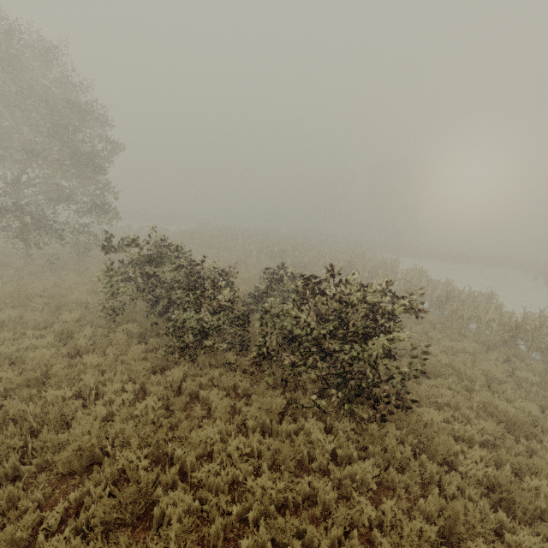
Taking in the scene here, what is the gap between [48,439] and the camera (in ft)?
16.0

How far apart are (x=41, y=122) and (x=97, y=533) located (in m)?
17.5

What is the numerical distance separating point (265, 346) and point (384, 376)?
4.43m

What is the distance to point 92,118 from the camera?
16.1 metres

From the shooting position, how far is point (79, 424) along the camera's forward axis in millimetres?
5516

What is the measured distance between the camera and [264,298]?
433 inches

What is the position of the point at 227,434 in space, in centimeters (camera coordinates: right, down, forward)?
(-102, 350, 597)

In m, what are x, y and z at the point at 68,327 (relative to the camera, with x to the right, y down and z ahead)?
(-6.55, 1.71, 8.75)

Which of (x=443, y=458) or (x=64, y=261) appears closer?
(x=443, y=458)

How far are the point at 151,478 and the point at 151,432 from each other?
4.13ft

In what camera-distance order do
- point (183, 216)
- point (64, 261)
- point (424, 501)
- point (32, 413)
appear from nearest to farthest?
point (424, 501) → point (32, 413) → point (64, 261) → point (183, 216)

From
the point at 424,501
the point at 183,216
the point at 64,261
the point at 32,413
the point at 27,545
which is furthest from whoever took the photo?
the point at 183,216

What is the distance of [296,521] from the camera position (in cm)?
421

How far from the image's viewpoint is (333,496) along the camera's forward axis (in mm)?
4680

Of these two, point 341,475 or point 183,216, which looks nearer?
point 341,475

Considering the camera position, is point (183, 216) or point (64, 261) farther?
point (183, 216)

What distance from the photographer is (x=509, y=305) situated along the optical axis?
2178cm

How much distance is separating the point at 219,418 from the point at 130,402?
2358 mm

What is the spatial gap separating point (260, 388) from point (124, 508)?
3.55 meters

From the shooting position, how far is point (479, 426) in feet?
21.9
